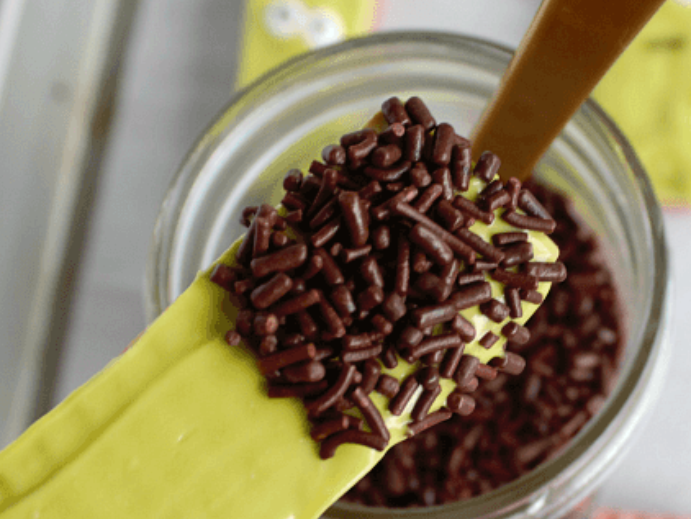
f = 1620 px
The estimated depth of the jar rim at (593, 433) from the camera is 22.9 centimeters.
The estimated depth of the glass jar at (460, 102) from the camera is 27.0 centimeters.
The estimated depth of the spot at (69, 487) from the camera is 20.3 centimeters.
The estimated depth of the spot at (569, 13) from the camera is 20.6 centimeters.
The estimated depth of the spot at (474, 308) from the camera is 20.8 centimeters.
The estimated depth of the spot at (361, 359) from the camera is 20.2 centimeters.
